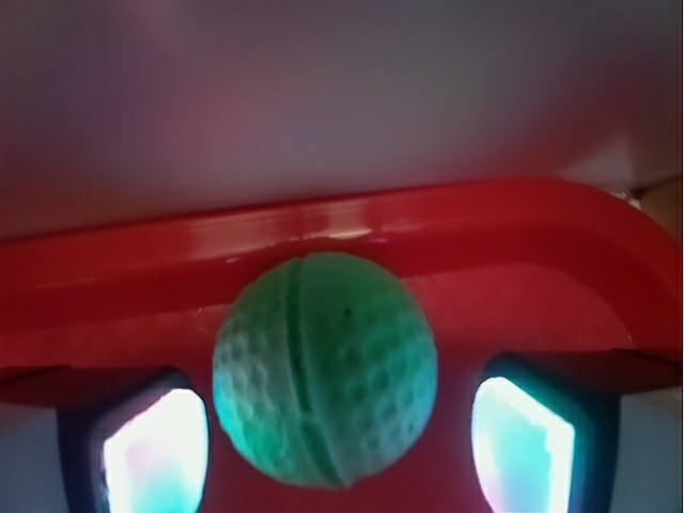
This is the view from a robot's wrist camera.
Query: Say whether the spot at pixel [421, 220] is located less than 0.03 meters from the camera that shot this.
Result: no
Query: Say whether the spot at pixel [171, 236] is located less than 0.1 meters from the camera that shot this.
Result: yes
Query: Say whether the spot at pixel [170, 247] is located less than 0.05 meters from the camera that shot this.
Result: no
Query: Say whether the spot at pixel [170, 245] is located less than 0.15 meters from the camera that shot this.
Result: yes
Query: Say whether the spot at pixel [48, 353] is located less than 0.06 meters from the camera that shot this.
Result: no
